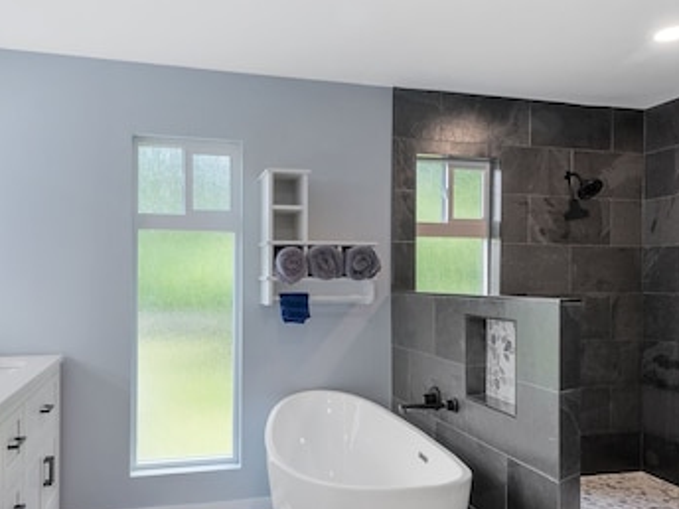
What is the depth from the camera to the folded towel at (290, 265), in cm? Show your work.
Edge pixels: (290, 245), (290, 285)
True size across the view ≈ 20.9 cm
Size in the image = 285 − 245 = 40 px
Focal length ≈ 550 px
Depth = focal length × true size ÷ size in the image = 550 × 20.9 ÷ 40 = 287.4 cm
